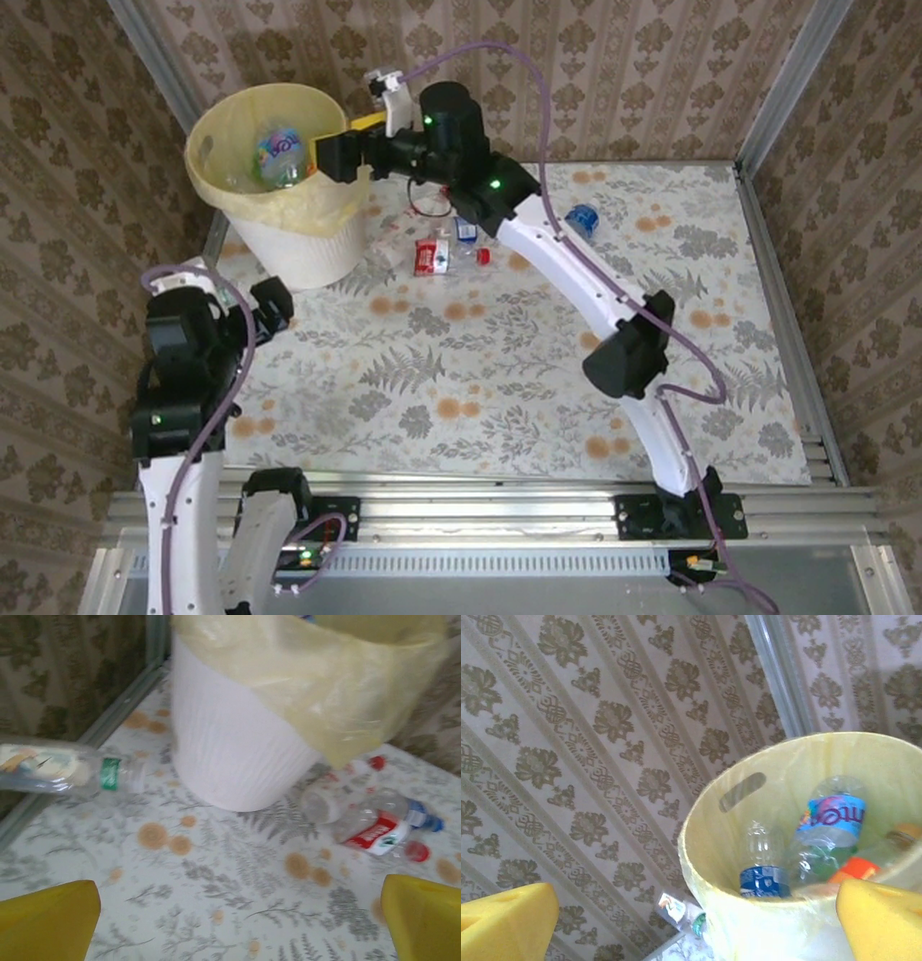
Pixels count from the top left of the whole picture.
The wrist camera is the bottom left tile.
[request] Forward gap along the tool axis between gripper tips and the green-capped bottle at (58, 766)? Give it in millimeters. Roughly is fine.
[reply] The green-capped bottle at (58, 766) is 200 mm ahead.
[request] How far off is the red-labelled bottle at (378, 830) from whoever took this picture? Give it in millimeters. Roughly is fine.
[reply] Roughly 419 mm from the viewpoint.
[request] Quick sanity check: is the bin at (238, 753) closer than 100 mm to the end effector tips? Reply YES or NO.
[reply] NO
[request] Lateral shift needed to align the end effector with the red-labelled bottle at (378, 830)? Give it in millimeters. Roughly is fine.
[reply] I'd say 216 mm right.
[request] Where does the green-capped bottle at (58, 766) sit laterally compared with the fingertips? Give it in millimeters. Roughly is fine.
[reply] Should be 184 mm left.
